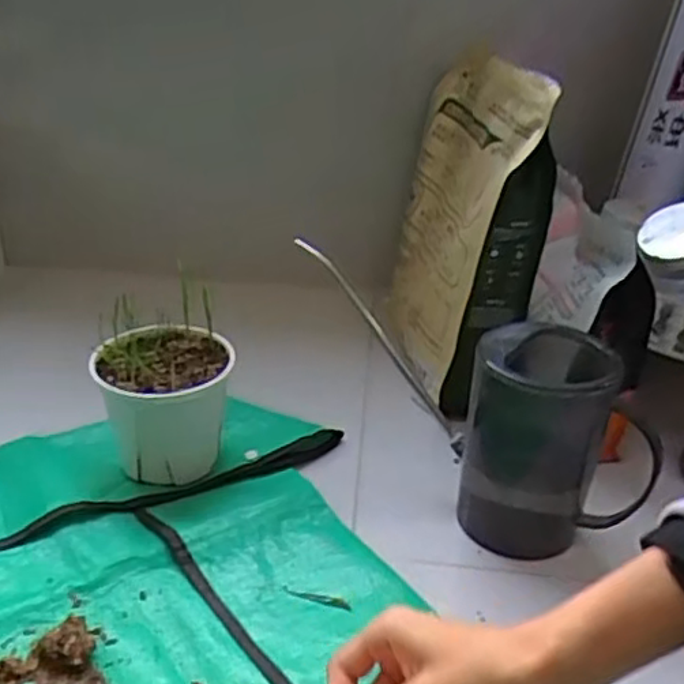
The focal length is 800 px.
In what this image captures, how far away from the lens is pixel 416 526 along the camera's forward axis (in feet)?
2.111

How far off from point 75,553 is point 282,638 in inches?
6.60

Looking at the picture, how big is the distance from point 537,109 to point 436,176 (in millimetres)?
204

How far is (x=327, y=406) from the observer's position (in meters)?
0.815

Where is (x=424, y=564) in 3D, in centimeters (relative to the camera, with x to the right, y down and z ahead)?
(6.2, 16.9, 60.6)

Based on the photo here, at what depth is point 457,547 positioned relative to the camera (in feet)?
2.062

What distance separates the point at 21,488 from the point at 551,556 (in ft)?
1.373

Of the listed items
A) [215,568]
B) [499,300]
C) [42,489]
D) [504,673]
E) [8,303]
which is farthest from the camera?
[8,303]

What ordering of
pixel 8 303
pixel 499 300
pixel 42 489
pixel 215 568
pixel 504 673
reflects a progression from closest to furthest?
pixel 504 673, pixel 215 568, pixel 42 489, pixel 499 300, pixel 8 303

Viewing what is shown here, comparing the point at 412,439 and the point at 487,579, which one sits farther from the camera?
the point at 412,439

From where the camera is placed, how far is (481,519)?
24.77 inches

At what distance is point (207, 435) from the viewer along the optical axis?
0.641 meters

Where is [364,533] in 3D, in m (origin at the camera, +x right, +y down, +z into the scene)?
(0.017, 0.150, 0.625)

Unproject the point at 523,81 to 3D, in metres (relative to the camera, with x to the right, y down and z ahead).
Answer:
(0.143, -0.206, 0.646)

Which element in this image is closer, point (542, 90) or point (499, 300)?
point (542, 90)

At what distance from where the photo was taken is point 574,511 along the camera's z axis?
611 mm

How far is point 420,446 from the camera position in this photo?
73.5 centimetres

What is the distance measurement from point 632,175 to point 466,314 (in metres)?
0.215

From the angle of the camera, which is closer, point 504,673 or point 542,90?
point 504,673

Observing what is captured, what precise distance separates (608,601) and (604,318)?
30.9cm

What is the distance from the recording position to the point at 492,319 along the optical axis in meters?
0.726

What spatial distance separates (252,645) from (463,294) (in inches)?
13.37

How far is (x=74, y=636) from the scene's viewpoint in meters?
0.497
